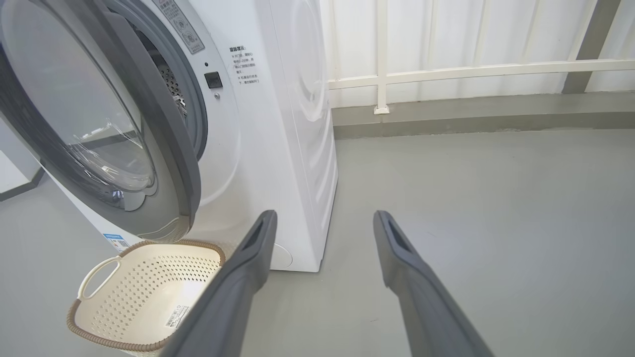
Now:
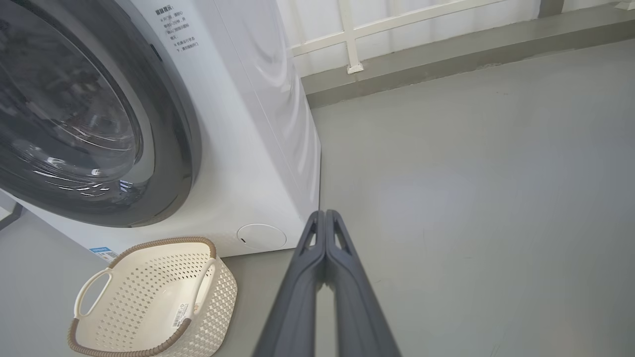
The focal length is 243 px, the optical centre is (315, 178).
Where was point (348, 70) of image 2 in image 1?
[375, 111]
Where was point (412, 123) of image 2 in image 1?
[428, 171]
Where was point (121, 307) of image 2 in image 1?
[121, 296]
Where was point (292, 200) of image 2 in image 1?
[306, 226]
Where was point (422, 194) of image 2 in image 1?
[429, 243]
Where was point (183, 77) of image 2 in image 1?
[238, 104]
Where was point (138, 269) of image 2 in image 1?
[145, 263]
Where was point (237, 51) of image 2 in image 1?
[288, 89]
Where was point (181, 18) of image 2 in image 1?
[250, 58]
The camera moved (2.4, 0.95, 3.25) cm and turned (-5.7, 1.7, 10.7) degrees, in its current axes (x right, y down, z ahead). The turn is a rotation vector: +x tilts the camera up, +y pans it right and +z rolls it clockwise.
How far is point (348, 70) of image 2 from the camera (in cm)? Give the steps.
Same point in image 1: (375, 111)
Lens distortion: small
Corrected for the turn = (375, 111) rotated by (5.7, -1.7, -10.7) degrees = (353, 75)
Disparity in x = 353 - 348 = 5 px, too small to triangulate
Depth: about 108.5 cm
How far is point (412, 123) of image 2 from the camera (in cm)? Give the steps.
Same point in image 1: (428, 171)
Lens distortion: small
Corrected for the turn = (428, 171) rotated by (5.7, -1.7, -10.7) degrees = (415, 127)
Disparity in y = 127 - 123 = 4 px, too small to triangulate
Depth: about 82.6 cm
